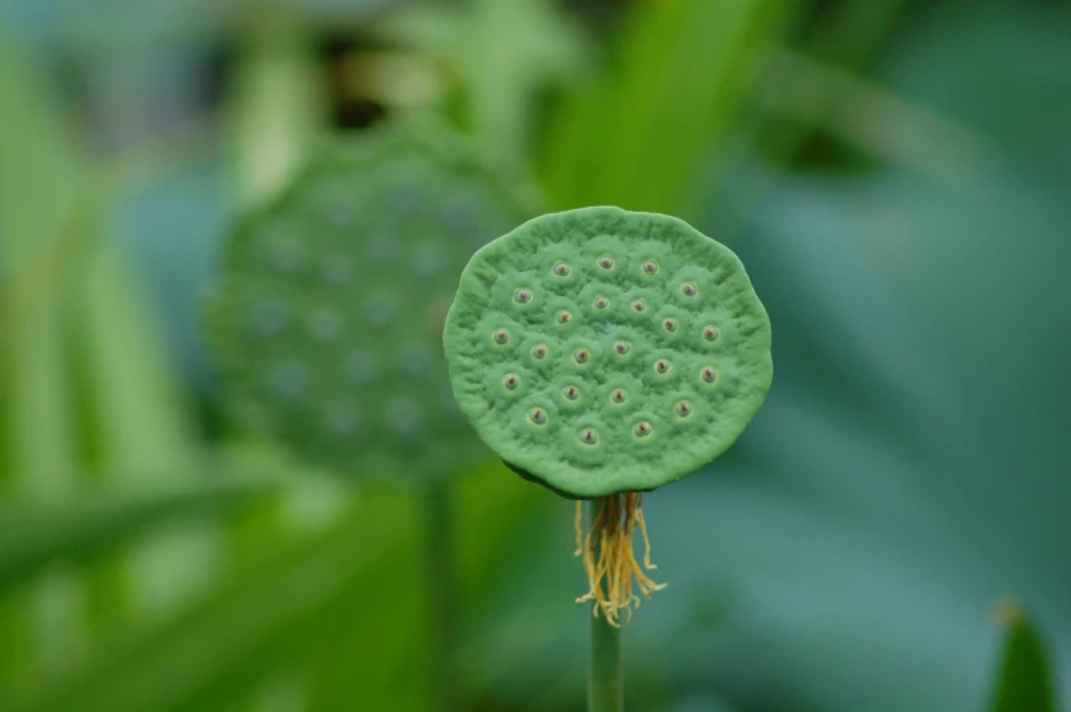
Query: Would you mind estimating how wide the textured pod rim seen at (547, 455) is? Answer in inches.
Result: 3.7 in
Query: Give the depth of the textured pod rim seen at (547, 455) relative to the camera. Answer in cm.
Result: 51.9 cm
